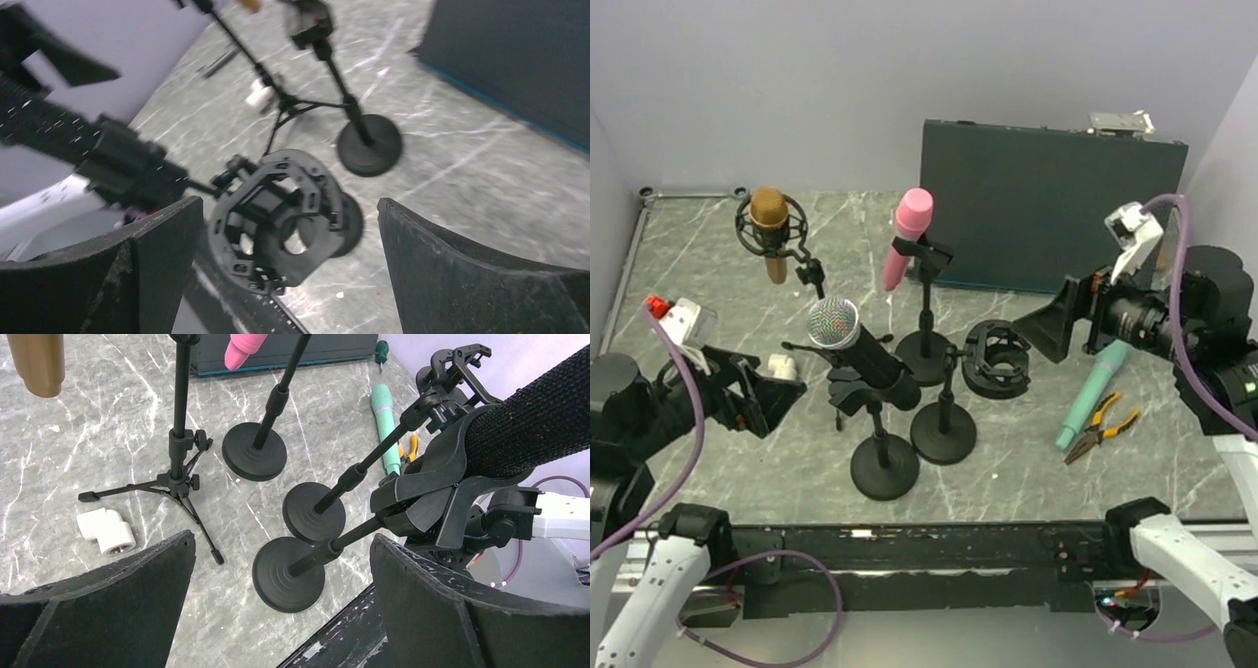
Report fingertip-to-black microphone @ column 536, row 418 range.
5.0in
